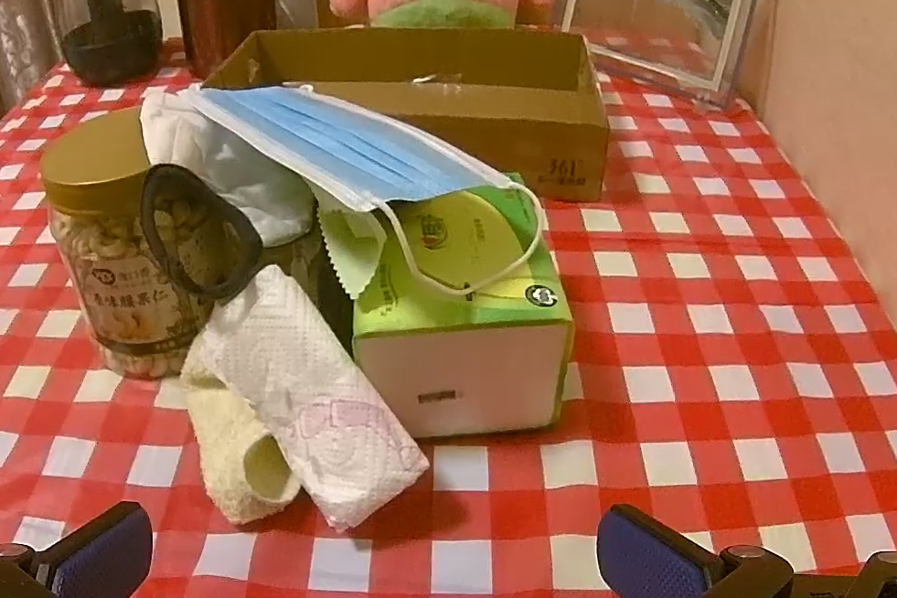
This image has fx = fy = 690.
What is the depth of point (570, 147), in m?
0.471
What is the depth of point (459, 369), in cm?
31.3
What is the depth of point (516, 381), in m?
0.319
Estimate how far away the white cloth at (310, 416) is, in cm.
32.8
